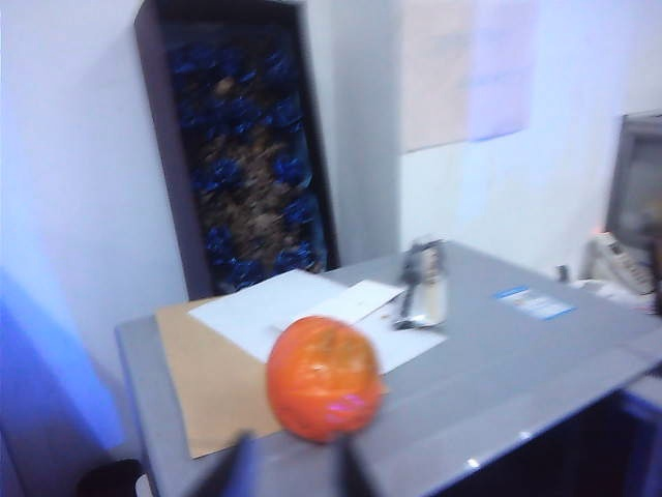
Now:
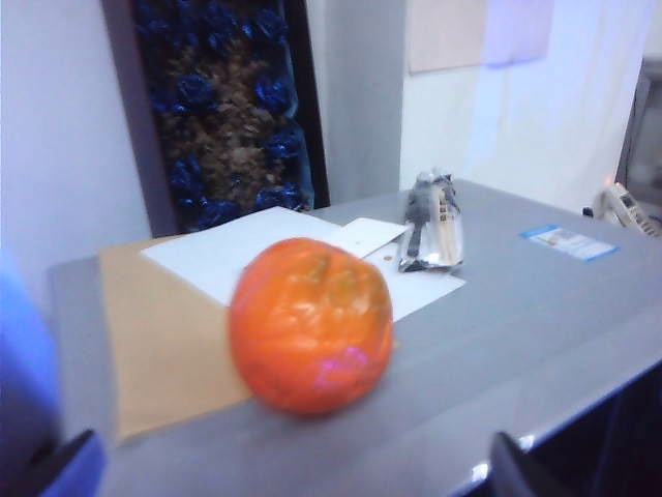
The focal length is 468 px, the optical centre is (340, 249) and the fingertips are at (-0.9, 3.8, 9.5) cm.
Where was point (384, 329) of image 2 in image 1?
[373, 382]
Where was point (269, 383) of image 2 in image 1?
[295, 419]
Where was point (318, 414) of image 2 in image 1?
[329, 440]
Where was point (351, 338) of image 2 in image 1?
[351, 388]
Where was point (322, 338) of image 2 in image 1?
[331, 388]
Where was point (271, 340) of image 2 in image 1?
[296, 390]
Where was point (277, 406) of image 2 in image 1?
[302, 435]
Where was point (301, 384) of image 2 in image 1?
[317, 420]
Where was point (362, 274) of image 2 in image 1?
[358, 343]
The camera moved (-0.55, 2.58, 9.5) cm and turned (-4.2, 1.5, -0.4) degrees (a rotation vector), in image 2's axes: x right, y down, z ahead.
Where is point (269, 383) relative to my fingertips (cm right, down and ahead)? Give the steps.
Match in image 1: (295, 419)
Lens distortion: small, but the parallax is too slight for a reliable depth
Estimated depth ≈ 18.8 cm
Right of the camera = (x - centre x) * depth / focal length = (269 - 340) * 18.8 / 468 = -2.9 cm
Down from the camera = (y - centre y) * depth / focal length = (383 - 249) * 18.8 / 468 = 5.4 cm
Offset = (right, down, depth) - fingertips = (-2.9, 5.4, 18.8) - (-0.9, 3.8, 9.5) = (-2.0, 1.6, 9.3) cm
Is that point where the fingertips would close? no
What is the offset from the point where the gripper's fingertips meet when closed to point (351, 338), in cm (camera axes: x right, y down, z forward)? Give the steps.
Match in image 1: (351, 388)
Lens distortion: small
Without the rotation = (351, 388) rotated by (4.2, -1.5, 0.4) degrees = (338, 351)
Parallax in x = 338 - 351 = -13 px
Pixels from centre = 338 - 340 = -2 px
Depth = (focal length * move right - pixels from centre * move ahead) / parallax = (468 * (-0.55) - (-2) * 9.5) / (-13) = (-257.4 - (-19)) / (-13) = -238.4 / (-13) = 18.3 cm
Right of the camera = (x - centre x) * depth / focal length = (351 - 340) * 18.3 / 468 = 0.4 cm
Down from the camera = (y - centre y) * depth / focal length = (338 - 249) * 18.3 / 468 = 3.5 cm
Offset = (right, down, depth) - fingertips = (0.4, 3.5, 18.3) - (-0.9, 3.8, 9.5) = (1.3, -0.3, 8.8) cm
Is that point where the fingertips would close? no
